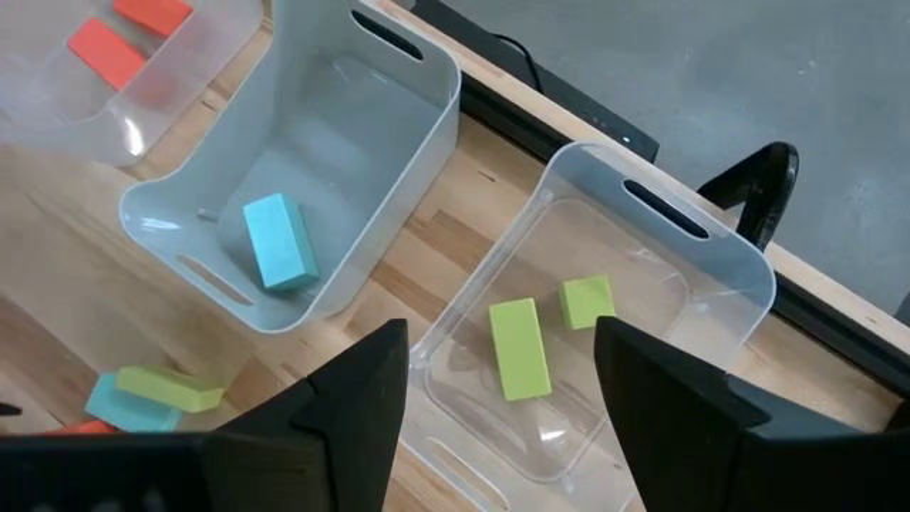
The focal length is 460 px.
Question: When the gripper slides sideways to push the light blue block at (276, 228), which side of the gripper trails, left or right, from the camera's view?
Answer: right

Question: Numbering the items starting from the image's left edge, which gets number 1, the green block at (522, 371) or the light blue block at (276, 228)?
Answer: the light blue block

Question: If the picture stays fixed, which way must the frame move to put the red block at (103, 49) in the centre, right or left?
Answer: left

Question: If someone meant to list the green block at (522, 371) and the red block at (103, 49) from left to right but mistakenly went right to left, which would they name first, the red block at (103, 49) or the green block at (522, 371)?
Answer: the green block

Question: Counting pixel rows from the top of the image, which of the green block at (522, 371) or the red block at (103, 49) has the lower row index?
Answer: the red block

